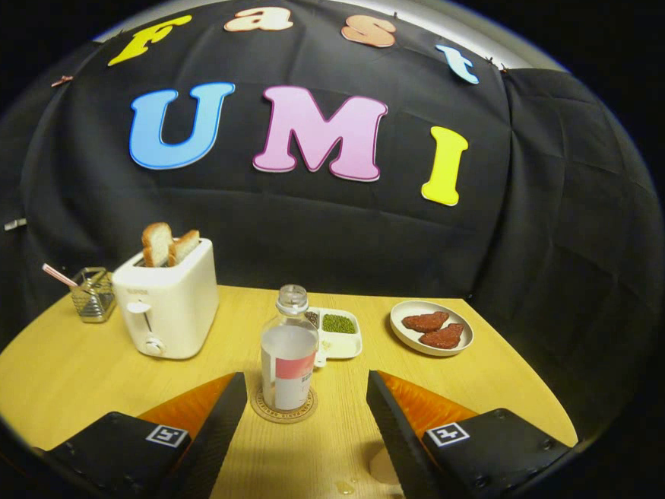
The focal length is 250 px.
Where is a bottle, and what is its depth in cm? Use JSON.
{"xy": [290, 334], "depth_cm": 21.6}
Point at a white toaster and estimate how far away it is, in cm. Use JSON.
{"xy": [165, 293], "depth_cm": 28.0}
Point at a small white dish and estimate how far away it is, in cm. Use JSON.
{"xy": [405, 309], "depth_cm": 54.0}
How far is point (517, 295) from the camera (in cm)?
74.4
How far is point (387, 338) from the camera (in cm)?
45.5
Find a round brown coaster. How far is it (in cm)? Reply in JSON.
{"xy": [286, 417], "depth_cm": 26.0}
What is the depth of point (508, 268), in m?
0.775
